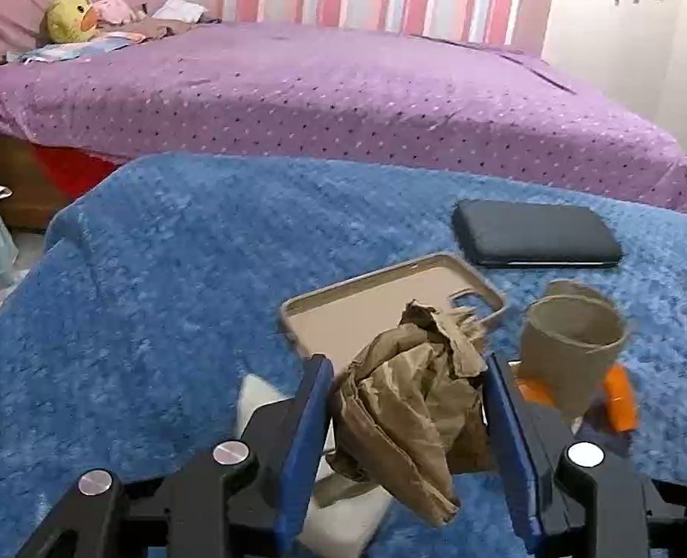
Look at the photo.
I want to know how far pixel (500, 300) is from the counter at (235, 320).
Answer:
I'd need a view that shows the counter, and this one doesn't.
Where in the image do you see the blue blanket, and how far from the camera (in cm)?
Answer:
(106, 347), 24.6 cm
